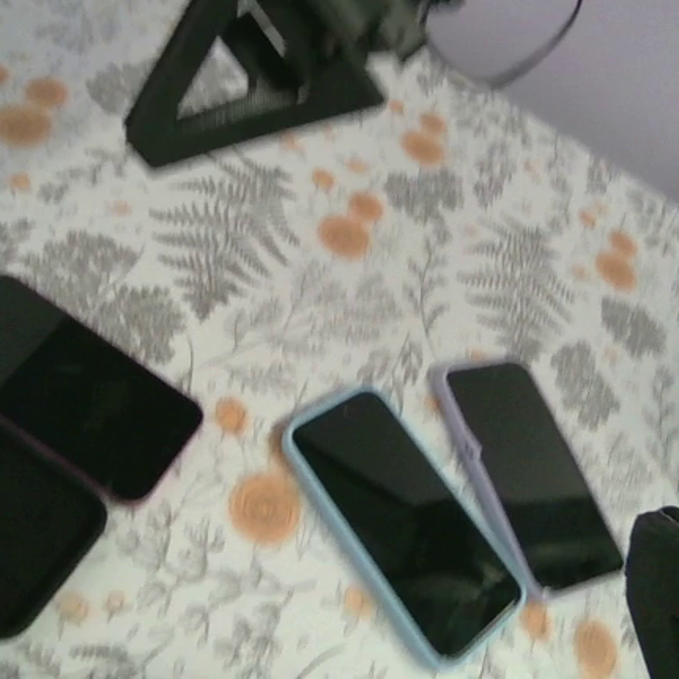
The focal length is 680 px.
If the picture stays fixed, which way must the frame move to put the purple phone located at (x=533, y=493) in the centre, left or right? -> right
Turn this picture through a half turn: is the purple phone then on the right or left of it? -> left
